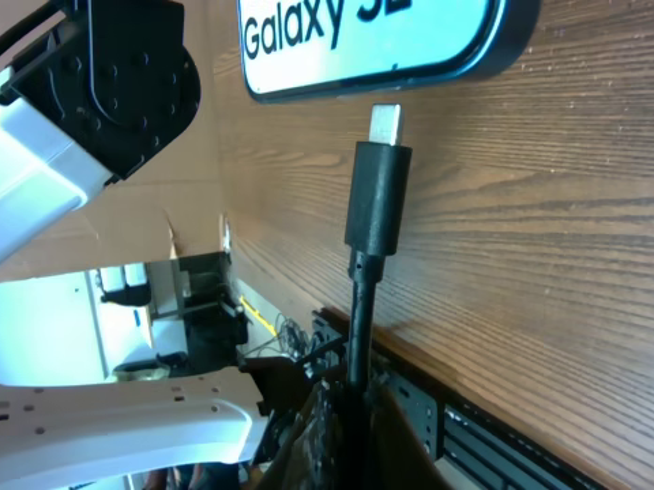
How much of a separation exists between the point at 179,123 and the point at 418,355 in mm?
322

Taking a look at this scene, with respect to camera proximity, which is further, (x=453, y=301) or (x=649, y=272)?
(x=453, y=301)

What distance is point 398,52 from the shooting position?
61mm

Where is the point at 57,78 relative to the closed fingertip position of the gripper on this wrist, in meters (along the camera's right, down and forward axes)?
(-0.118, -0.103, 0.095)

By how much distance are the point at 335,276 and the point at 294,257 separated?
0.395ft

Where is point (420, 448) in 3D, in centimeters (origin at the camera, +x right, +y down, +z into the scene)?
(1.4, 3.0, 6.5)

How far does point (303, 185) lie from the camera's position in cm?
60.3

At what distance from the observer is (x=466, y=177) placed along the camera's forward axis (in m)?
0.34

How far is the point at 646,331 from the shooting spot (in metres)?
0.24

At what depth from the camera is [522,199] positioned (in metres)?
0.30

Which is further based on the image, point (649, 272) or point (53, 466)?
point (53, 466)

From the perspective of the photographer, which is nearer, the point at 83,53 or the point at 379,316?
the point at 83,53

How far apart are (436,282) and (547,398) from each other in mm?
131

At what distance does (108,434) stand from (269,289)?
1.586 feet

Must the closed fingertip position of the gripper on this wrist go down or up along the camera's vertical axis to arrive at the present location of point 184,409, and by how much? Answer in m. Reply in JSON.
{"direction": "down", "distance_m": 0.087}

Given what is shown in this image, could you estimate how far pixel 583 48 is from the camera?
0.25 m

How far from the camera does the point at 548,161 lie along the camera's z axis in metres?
0.28

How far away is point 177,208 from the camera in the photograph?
0.91m

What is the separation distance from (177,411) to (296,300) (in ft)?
1.18

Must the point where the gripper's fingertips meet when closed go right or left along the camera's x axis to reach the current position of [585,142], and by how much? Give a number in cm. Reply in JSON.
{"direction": "right", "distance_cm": 15.0}

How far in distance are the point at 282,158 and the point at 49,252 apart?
18.79 inches

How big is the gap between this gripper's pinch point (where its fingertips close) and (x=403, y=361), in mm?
380

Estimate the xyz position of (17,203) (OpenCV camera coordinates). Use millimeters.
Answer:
(-138, -19, 209)

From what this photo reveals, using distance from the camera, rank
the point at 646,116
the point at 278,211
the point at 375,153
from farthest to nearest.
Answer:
the point at 278,211 > the point at 646,116 > the point at 375,153

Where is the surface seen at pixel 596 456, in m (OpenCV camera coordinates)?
(0.181, 0.143, 0.281)

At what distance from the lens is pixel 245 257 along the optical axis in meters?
0.87

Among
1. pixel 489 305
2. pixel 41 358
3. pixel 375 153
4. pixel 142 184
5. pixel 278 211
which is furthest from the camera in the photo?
pixel 41 358
